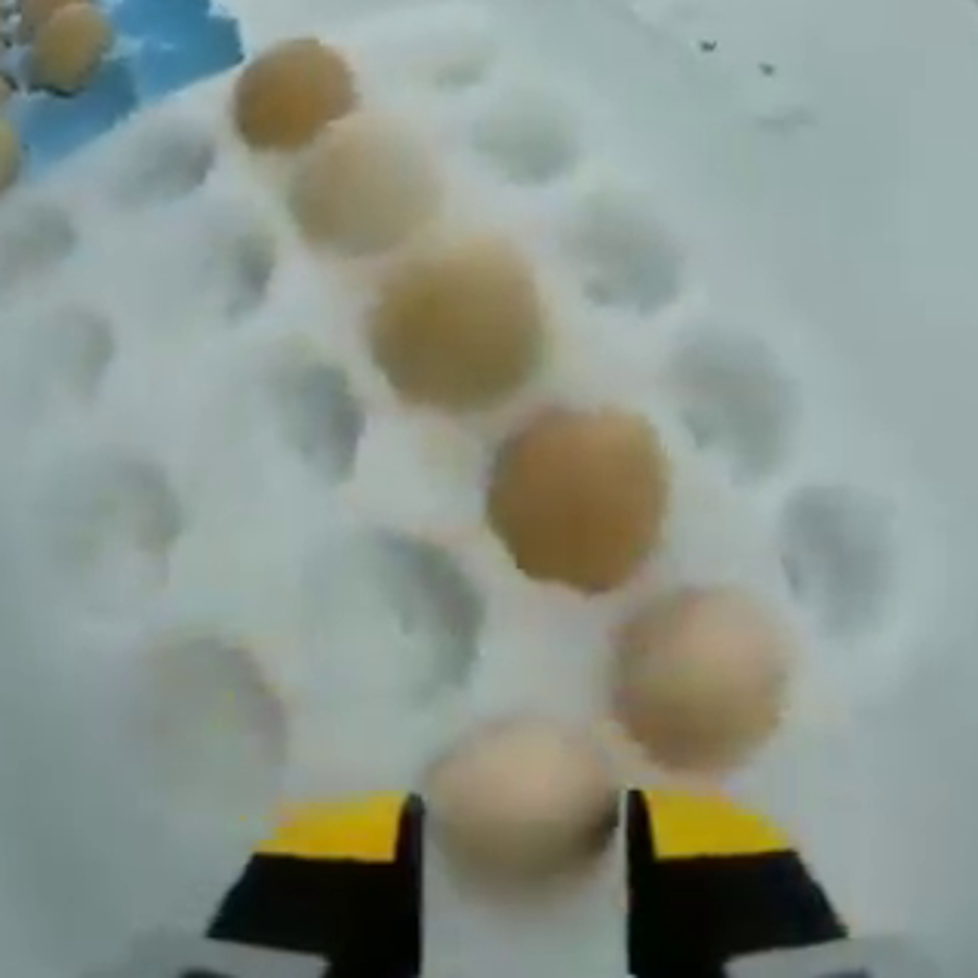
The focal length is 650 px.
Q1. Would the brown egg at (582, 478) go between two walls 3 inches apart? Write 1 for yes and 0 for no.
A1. 1

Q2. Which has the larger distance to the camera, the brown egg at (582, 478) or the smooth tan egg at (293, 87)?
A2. the smooth tan egg

